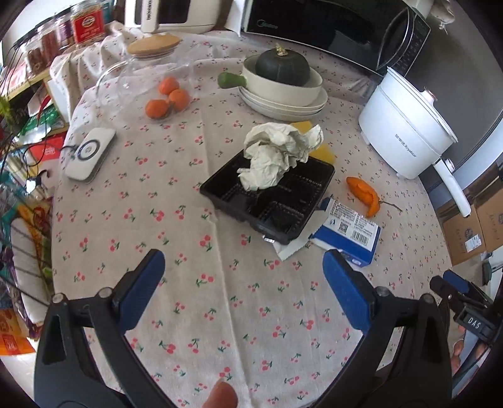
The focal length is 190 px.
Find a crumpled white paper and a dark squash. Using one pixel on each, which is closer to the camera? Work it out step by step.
Crumpled white paper: at (279, 153), depth ≈ 20.0 cm
Dark squash: at (283, 68), depth ≈ 26.3 cm
Comparison: 20.0 < 26.3
Closer: crumpled white paper
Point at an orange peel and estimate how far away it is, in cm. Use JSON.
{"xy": [364, 195], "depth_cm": 25.0}
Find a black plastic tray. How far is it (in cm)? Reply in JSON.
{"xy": [270, 201], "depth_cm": 20.0}
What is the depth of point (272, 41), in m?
0.309
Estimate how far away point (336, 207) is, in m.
0.225
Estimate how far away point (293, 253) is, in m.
0.218
